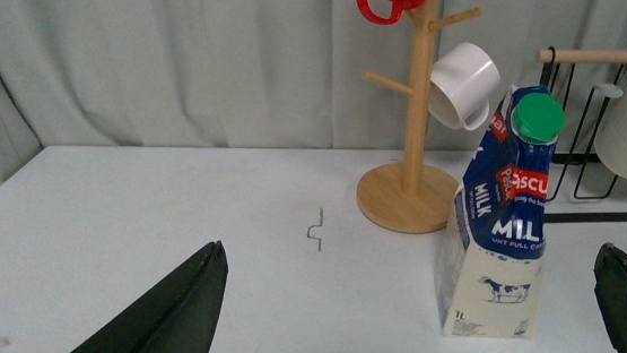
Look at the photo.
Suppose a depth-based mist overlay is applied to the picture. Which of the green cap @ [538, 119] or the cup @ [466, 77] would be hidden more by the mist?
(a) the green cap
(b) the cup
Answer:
b
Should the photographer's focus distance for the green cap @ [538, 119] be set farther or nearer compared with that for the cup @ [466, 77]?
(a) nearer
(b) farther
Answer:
a
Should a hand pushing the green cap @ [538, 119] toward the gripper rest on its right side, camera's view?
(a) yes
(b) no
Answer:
a
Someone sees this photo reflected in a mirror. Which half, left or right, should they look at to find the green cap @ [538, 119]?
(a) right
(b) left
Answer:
b
